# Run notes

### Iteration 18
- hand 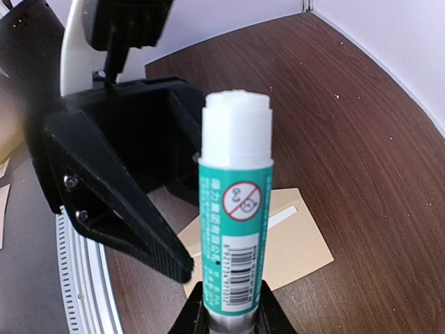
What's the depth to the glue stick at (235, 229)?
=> ~58 mm
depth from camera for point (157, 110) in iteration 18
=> ~125 mm
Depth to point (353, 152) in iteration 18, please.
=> ~373 mm

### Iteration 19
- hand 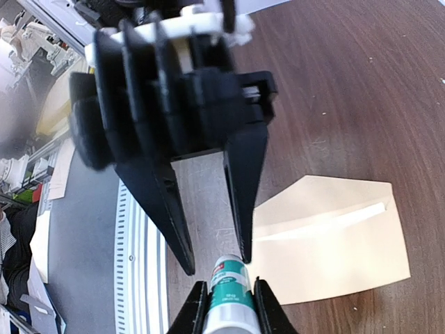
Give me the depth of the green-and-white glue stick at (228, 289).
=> ~82 mm
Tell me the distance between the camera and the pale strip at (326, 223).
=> ~279 mm
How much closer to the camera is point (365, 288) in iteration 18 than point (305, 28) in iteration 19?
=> 157 mm
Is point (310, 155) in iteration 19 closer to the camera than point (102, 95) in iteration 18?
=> No

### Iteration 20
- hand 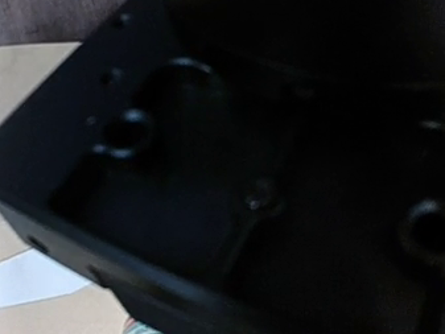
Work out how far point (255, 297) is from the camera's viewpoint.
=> ~36 mm
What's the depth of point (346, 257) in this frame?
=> ~37 mm
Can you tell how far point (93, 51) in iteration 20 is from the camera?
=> ~57 mm
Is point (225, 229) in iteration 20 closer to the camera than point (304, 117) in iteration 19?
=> Yes

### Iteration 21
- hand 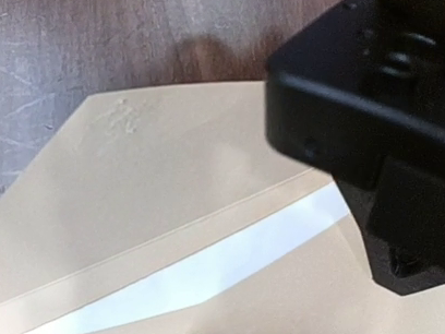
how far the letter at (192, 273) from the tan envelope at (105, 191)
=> ~43 mm
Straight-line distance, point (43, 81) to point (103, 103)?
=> ~28 mm
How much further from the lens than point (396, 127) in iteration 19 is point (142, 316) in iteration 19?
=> ~49 mm
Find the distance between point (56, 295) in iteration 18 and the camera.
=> ~333 mm
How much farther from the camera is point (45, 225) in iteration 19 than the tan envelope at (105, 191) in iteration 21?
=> 430 mm
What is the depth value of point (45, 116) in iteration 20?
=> ~51 mm
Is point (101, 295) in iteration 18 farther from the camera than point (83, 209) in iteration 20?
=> Yes
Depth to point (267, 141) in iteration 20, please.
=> ~44 mm
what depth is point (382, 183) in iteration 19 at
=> ~263 mm
